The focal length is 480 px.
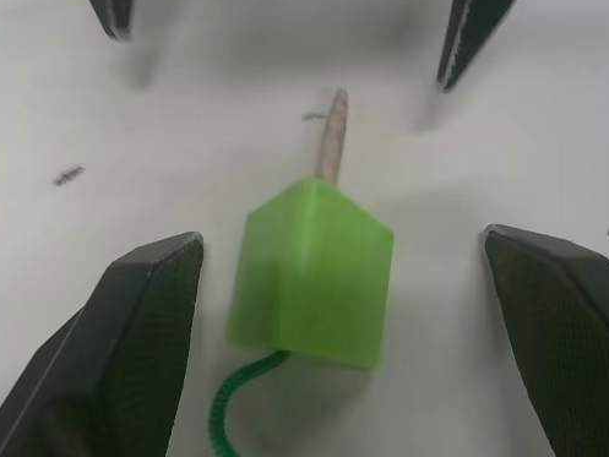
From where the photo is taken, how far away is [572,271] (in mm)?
72

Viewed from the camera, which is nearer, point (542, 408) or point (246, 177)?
point (542, 408)

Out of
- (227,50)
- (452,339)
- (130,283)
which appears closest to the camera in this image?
(130,283)

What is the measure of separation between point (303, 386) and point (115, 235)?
5.4 cm

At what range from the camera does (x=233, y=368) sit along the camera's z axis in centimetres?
9.7

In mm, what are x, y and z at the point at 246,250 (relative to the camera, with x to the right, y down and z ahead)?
(-12, 5, 101)

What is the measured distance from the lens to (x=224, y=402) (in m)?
0.094

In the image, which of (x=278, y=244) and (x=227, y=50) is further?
(x=227, y=50)

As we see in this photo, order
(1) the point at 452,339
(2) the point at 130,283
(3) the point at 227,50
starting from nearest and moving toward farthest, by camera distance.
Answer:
(2) the point at 130,283 → (1) the point at 452,339 → (3) the point at 227,50

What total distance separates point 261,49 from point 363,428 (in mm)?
93

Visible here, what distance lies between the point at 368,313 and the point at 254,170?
0.043 meters

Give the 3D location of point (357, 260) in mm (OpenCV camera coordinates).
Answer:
(10, 6, 92)

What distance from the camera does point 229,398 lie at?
95 mm

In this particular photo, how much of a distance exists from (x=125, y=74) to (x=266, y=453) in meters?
0.098

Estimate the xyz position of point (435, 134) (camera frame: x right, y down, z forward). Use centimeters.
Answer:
(3.1, -2.2, 11.3)

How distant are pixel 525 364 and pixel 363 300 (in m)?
0.031

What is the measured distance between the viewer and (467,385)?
0.311 feet

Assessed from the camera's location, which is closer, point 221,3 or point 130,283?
point 130,283

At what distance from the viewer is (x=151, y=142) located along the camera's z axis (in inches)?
4.65

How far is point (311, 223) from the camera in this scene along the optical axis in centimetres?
8.5

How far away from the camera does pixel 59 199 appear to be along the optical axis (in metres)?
0.115

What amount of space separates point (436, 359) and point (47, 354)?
6.9cm

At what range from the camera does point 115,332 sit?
6.3 centimetres
